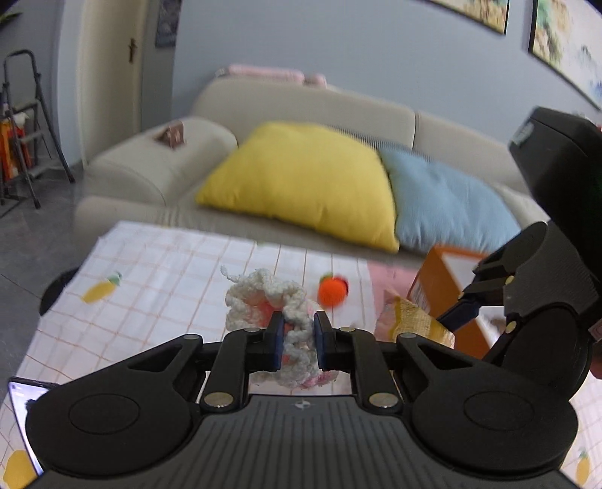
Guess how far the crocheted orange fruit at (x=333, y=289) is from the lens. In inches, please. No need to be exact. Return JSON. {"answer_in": 16}
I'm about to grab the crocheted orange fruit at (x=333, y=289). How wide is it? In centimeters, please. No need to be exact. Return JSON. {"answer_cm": 4}
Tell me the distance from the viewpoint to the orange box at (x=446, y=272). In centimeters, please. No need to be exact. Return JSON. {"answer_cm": 34}
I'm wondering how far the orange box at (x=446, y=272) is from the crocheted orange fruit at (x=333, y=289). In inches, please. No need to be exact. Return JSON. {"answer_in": 6}
